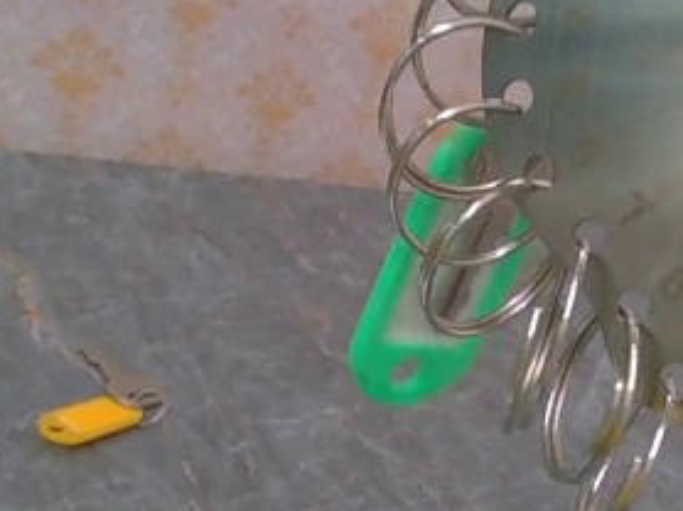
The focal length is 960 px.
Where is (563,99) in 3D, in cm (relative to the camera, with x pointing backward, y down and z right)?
(-11.4, -1.8, 2.6)

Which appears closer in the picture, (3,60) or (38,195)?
(38,195)

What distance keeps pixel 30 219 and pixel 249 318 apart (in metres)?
0.14

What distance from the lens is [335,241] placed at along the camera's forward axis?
0.61 metres

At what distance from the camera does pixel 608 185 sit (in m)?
0.11

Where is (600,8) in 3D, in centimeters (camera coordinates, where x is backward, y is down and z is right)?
(-11.1, -2.8, 2.9)

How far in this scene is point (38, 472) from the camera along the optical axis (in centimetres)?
37.1

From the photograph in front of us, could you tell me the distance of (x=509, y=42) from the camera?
0.12 metres

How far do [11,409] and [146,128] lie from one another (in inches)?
13.16

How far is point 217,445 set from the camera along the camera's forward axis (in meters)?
0.41

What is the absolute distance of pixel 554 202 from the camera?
0.377 ft

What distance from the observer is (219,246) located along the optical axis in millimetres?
564

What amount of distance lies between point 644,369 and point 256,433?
33.1 centimetres

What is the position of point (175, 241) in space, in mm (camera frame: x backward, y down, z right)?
(-556, -7, -95)

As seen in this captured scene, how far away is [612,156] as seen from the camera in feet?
0.36

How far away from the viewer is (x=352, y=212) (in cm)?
65.3

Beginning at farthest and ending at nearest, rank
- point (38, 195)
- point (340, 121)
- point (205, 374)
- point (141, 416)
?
point (340, 121) → point (38, 195) → point (205, 374) → point (141, 416)

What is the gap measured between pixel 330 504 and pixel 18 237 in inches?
9.29

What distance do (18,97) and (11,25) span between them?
0.159 ft

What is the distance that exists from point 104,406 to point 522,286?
321 millimetres

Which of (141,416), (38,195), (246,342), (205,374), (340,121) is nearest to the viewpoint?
(141,416)

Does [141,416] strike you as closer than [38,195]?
Yes

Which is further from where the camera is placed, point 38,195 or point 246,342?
point 38,195
